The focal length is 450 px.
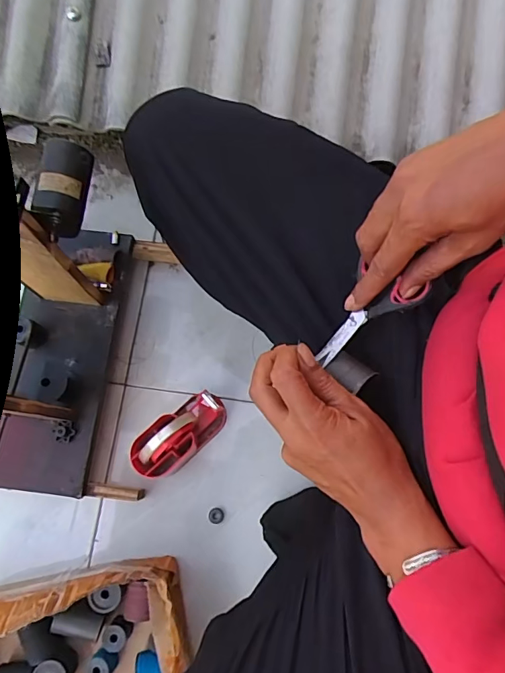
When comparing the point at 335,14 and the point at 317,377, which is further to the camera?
the point at 335,14

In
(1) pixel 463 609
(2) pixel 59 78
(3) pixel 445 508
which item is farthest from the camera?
(2) pixel 59 78

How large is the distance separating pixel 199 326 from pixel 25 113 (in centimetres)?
39.8

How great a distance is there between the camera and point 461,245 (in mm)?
329

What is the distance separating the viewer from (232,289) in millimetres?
477

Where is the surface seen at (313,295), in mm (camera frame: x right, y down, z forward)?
(58, -40, 434)

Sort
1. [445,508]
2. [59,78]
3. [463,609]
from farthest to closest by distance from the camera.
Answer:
[59,78]
[445,508]
[463,609]

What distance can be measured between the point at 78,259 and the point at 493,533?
636mm

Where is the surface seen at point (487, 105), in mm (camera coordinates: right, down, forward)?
(341, -335, 660)

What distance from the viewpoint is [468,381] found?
328mm

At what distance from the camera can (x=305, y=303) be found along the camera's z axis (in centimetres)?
43.5

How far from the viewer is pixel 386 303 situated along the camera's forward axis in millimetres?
381

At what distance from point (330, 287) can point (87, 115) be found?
1.520 feet

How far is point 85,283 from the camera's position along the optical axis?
619 mm

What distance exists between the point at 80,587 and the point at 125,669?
19.0 centimetres

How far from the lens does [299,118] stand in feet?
2.140

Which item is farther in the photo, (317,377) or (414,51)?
(414,51)

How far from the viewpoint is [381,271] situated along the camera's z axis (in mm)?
344

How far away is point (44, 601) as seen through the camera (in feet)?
1.799

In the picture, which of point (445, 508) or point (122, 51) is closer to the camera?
point (445, 508)

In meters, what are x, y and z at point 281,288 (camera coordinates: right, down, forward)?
(0.029, -0.047, 0.444)

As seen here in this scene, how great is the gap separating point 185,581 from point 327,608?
0.328m

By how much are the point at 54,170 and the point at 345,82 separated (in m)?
0.429
